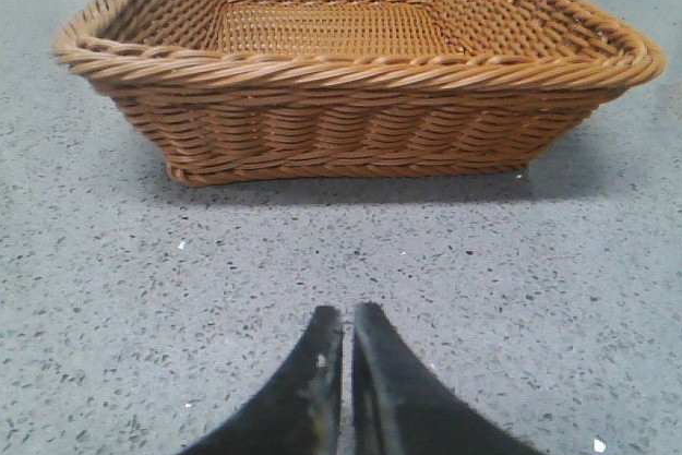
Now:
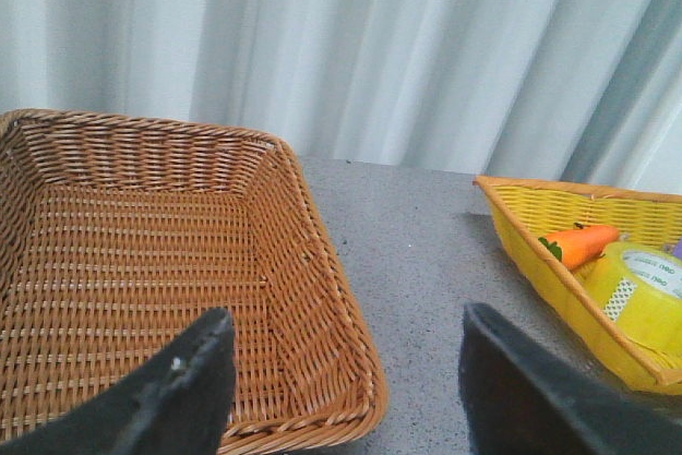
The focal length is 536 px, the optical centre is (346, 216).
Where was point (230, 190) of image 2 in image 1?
[407, 1]
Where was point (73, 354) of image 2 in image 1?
hidden
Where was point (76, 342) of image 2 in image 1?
hidden
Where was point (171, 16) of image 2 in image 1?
out of view
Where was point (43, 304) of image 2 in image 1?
hidden
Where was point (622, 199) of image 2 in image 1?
out of view
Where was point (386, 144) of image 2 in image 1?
out of view
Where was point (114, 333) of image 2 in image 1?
hidden
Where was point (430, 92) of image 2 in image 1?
out of view
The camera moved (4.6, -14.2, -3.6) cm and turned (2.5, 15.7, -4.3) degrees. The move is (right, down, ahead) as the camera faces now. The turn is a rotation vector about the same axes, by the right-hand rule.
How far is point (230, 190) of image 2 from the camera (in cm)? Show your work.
In image 1: (407, 1)
Lens distortion: small
Without the rotation = (407, 1) rotated by (-2.5, -15.7, 4.3) degrees = (274, 27)
Parallax in y = 27 - 190 = -163 px
Pixels from centre = 27 - 216 = -189 px
Depth = (focal length * move down - pixels from centre * move ahead) / parallax = (536 * (-14.2) - (-189) * (-3.6)) / (-163) = (-7611.2 - 680.4) / (-163) = -8291.6 / (-163) = 50.9 cm
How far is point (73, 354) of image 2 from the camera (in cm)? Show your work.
In image 1: hidden, so can't triangulate
Depth by eye ≈ 31.8 cm
